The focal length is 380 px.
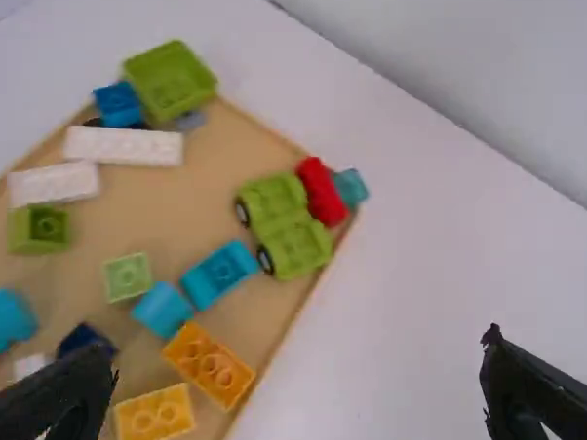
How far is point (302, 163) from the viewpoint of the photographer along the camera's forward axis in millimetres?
356

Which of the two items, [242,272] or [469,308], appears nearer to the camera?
[242,272]

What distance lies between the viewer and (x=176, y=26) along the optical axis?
0.429m

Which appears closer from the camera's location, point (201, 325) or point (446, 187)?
point (201, 325)

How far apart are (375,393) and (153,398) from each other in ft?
0.588

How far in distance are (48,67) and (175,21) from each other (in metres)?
0.143

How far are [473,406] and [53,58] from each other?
1.705 ft

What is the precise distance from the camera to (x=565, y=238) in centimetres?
43.5

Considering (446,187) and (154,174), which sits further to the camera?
(446,187)

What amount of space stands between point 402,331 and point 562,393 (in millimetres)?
295

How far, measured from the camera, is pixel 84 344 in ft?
0.841

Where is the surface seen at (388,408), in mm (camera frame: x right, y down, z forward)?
(81, 160, 319)

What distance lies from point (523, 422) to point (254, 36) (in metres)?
0.461

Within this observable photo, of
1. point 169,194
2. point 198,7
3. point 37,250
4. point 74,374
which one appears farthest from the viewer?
point 198,7

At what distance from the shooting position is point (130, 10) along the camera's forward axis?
16.68 inches

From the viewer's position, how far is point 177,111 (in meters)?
0.344

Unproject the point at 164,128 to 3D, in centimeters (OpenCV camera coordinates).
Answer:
(-12.4, -8.8, 36.5)

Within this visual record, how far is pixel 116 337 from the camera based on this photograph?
29.2cm

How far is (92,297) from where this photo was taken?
29.9 cm

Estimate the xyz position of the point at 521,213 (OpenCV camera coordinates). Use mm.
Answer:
(263, -7, 435)

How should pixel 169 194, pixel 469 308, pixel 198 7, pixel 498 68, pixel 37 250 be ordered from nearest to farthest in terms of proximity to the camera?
1. pixel 37 250
2. pixel 169 194
3. pixel 469 308
4. pixel 498 68
5. pixel 198 7

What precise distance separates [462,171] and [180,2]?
384 mm

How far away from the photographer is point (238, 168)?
0.371 m
